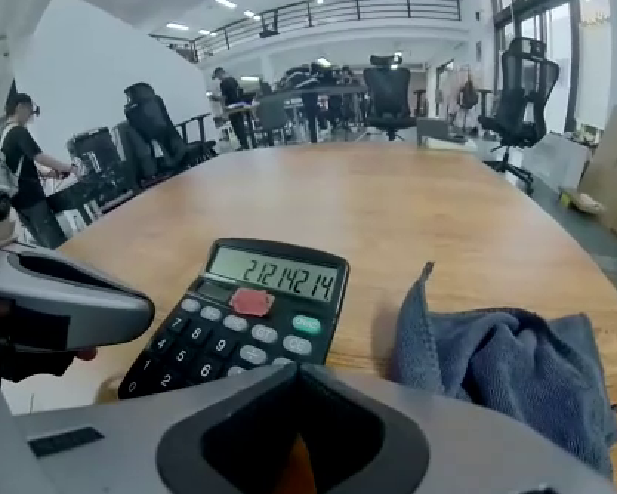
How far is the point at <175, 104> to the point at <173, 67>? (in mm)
~912 millimeters

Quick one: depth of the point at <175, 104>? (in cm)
Approximately 369.5 centimeters.

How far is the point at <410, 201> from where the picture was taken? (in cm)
It's 30.5 centimeters away.

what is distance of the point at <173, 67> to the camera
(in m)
It's 3.523 meters away.

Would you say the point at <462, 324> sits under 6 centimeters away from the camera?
no

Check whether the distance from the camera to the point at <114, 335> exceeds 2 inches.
yes

